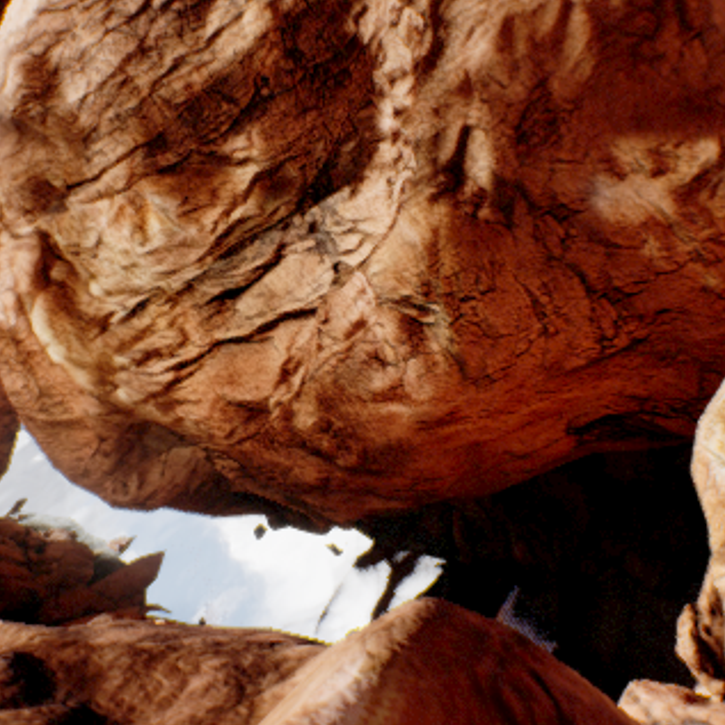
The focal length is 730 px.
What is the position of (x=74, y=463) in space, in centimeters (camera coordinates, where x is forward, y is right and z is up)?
(2410, -986, -340)

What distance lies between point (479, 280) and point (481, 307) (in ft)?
2.22

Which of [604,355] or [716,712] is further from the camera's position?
[604,355]

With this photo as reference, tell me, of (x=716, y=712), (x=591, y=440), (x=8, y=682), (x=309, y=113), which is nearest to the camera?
(x=8, y=682)

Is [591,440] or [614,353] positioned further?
[591,440]

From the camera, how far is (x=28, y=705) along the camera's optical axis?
4.46 metres

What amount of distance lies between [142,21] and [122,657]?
1958 cm

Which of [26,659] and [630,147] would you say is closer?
[26,659]

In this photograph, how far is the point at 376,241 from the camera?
1869cm

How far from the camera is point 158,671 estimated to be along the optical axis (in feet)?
16.8

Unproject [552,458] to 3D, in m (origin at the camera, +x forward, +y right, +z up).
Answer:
(22.61, 5.45, -2.76)

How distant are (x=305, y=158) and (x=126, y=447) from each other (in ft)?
36.6

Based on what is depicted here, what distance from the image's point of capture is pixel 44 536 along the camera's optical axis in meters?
59.0

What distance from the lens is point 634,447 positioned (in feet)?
72.3

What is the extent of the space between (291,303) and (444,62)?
7.25 meters

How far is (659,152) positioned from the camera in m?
18.2

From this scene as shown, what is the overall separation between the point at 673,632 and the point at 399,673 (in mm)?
29666

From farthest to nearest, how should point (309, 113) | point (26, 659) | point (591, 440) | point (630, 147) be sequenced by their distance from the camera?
point (591, 440), point (309, 113), point (630, 147), point (26, 659)

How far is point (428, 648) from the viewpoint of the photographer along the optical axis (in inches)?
179

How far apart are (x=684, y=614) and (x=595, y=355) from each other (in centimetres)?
603

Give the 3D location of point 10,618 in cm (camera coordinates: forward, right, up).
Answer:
(4388, -2191, -1581)

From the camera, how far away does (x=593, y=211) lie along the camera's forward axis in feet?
61.1

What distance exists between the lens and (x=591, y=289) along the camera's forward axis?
1875 centimetres
